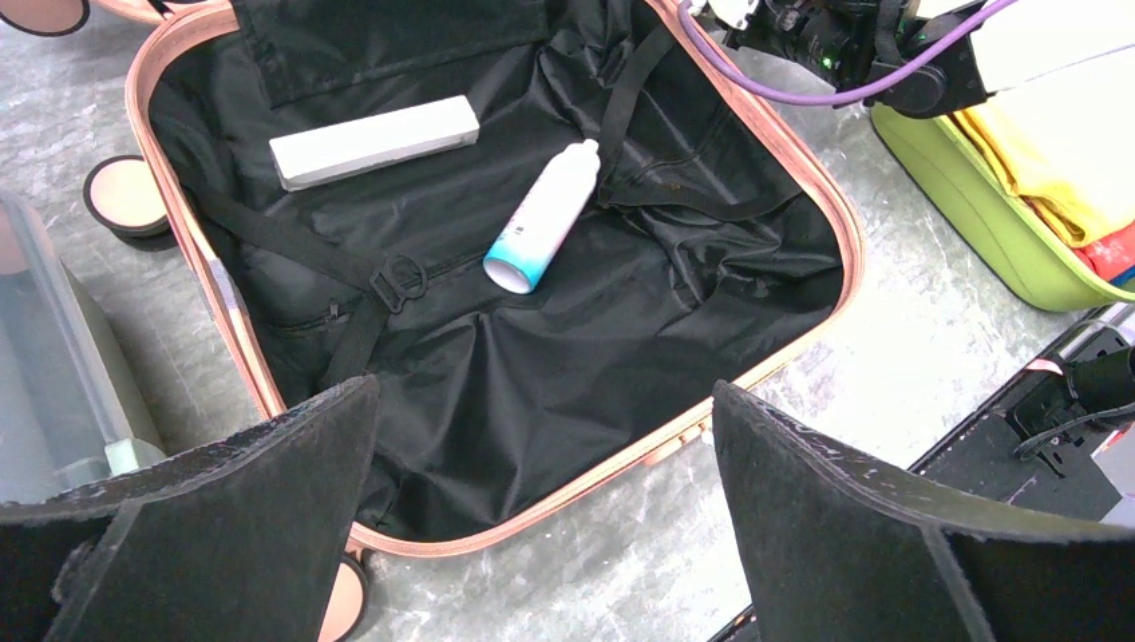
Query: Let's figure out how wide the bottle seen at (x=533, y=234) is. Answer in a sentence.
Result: For the bottle seen at (x=533, y=234), the width is 4.3 centimeters.
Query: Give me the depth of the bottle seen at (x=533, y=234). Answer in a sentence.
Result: The distance from the camera to the bottle seen at (x=533, y=234) is 44.4 centimeters.
